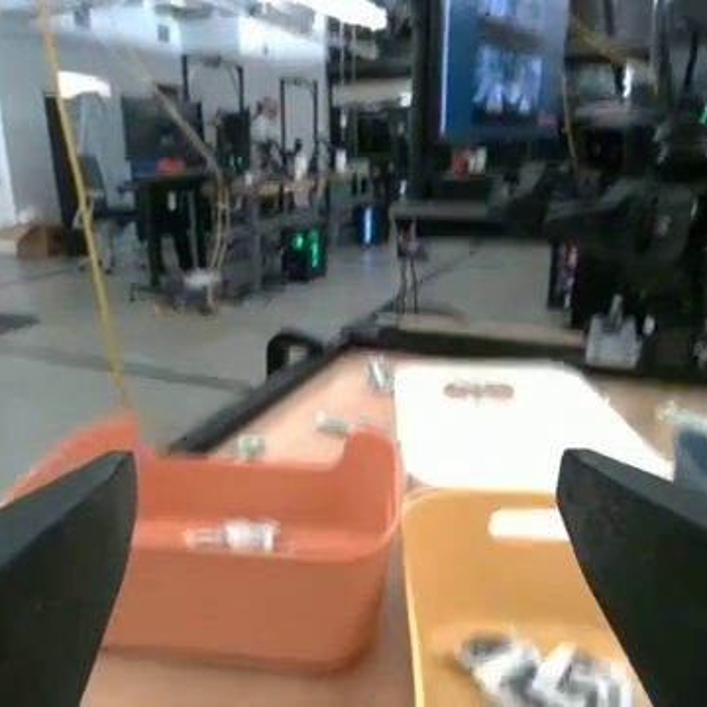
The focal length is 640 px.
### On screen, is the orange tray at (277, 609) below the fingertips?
yes

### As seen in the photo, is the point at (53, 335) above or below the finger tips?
above

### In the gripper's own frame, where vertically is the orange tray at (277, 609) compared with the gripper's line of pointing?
146 mm down

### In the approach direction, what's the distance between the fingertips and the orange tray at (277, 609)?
around 132 mm

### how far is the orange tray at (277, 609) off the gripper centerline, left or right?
14 mm to the left

